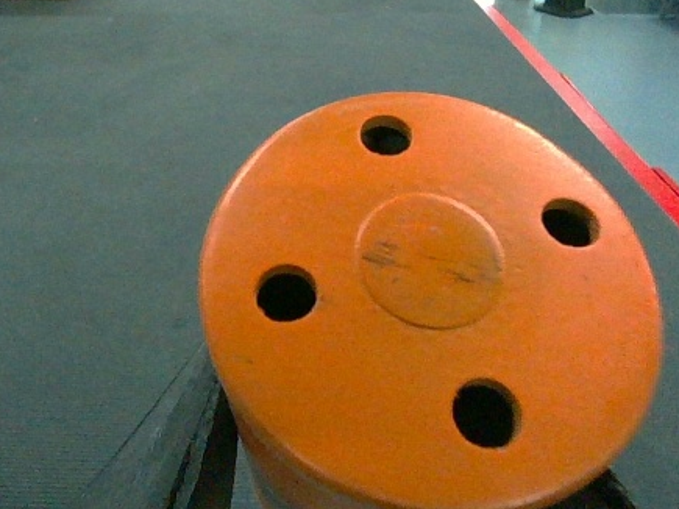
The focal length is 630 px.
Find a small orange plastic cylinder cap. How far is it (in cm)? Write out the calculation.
Position in the image: (430, 294)
Endpoints: (222, 383), (637, 240)
Apparent size = √((637 − 222)² + (383 − 240)²) = 439 px
Real size ≈ 4.6 cm
Distance from the camera = focal length × real size ÷ apparent size = 630 × 4.6 ÷ 439 = 6.6 cm
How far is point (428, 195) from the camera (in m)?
0.065
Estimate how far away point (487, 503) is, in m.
0.061
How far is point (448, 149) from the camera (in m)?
0.068
